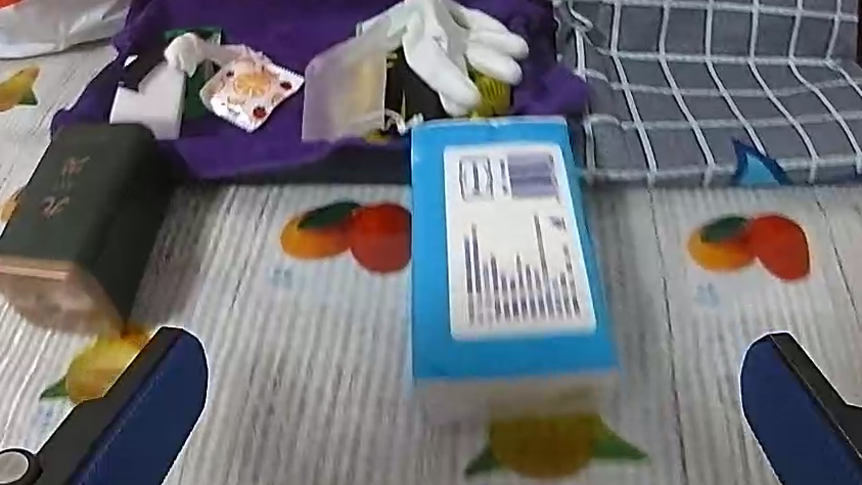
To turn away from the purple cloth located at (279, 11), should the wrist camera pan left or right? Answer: right
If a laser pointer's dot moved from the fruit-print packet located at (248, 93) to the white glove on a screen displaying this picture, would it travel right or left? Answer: right
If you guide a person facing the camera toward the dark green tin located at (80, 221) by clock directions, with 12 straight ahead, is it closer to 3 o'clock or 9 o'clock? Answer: 3 o'clock
